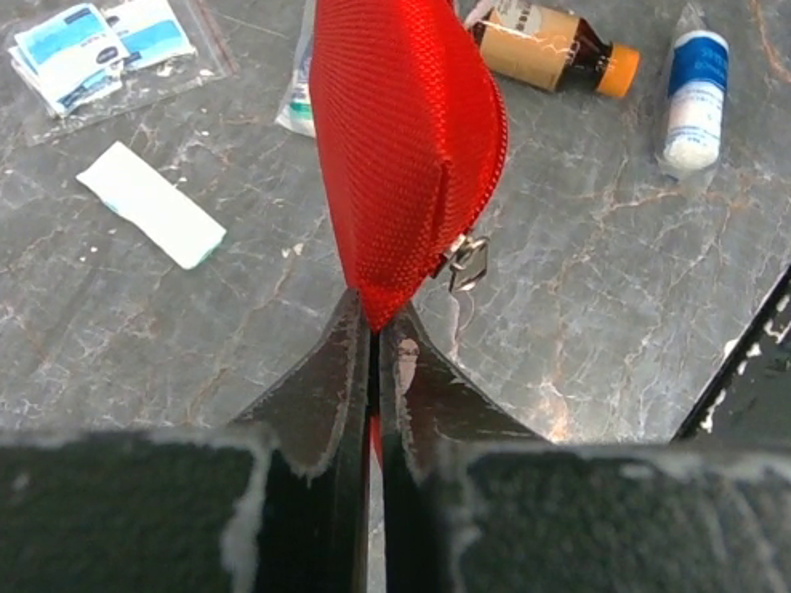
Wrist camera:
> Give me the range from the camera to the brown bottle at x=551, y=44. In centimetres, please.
Roughly 38.6 cm
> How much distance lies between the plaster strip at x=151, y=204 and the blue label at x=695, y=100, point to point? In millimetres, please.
Roughly 310 mm
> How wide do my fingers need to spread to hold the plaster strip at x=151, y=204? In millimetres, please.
Roughly 30 mm
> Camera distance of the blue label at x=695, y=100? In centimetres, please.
Roughly 38.9 cm
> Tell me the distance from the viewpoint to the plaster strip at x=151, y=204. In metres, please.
Roughly 0.381 m
